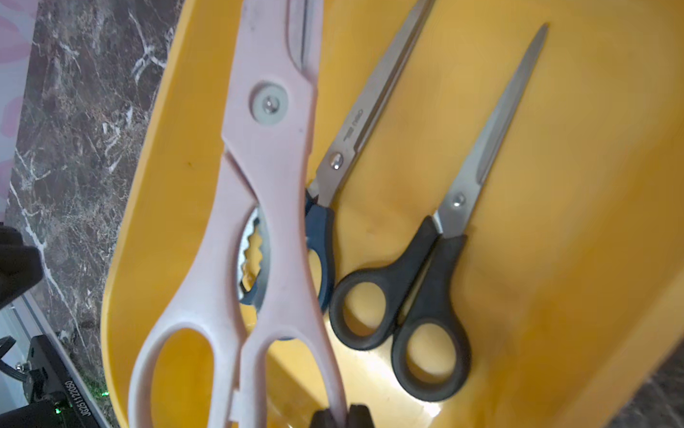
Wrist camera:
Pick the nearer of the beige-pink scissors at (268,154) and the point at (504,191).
beige-pink scissors at (268,154)
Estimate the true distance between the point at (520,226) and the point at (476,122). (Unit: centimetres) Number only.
4.2
